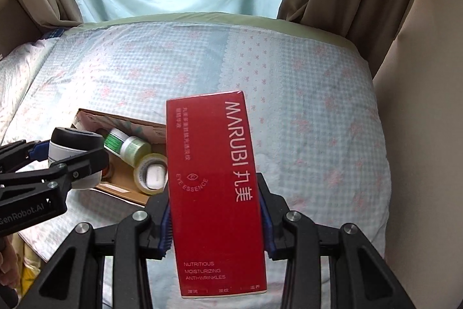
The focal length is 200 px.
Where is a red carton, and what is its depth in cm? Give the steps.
Position in the image: (214, 191)
Edges: (169, 199), (258, 191)
Apparent span = √((258 − 169)² + (199 − 191)²) = 89 px
Actual span ≈ 3.7 cm
Depth = focal length × actual span ÷ apparent span = 200 × 3.7 ÷ 89 = 8.3 cm
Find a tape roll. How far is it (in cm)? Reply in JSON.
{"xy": [140, 175], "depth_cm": 42.5}
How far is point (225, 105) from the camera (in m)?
0.090
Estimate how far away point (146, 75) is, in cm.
58.2
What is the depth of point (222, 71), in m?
0.561
